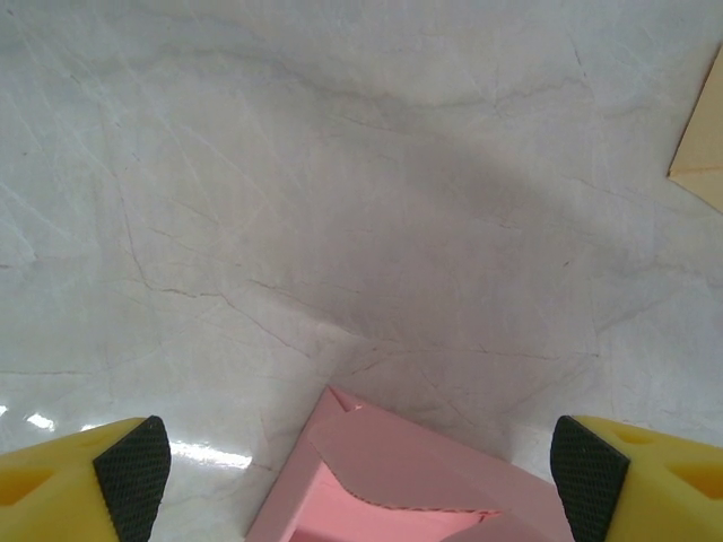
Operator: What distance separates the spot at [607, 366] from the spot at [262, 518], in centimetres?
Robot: 25.6 cm
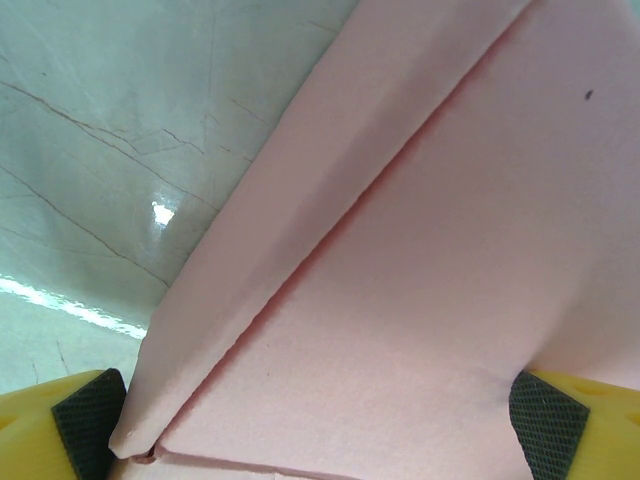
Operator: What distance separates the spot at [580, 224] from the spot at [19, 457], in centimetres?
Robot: 10.1 cm
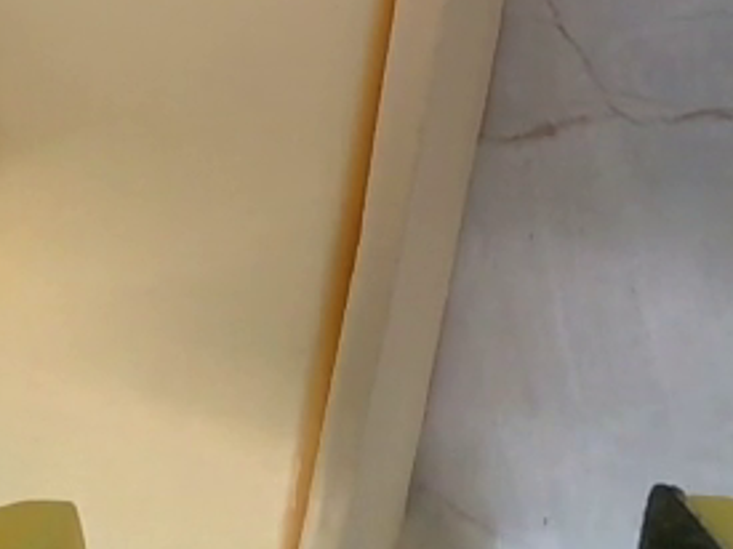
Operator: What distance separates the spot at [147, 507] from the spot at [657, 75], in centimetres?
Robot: 8.9 cm
